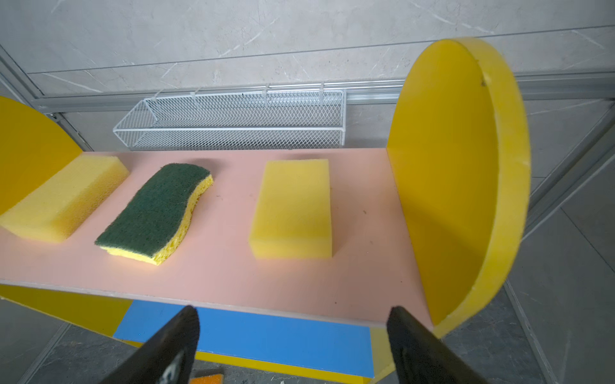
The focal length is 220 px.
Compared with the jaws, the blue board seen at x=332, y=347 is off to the right.
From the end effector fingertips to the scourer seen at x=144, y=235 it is 0.17 metres.
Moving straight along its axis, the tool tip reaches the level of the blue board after 0.15 metres.
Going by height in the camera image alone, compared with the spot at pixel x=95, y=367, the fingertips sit higher.
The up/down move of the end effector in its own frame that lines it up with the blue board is 0.30 metres down.
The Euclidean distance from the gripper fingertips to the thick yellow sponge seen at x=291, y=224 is 0.09 metres.
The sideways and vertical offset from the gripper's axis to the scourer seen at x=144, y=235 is 0.14 metres left and 0.04 metres down.
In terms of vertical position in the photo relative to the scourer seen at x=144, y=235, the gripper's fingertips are further down.
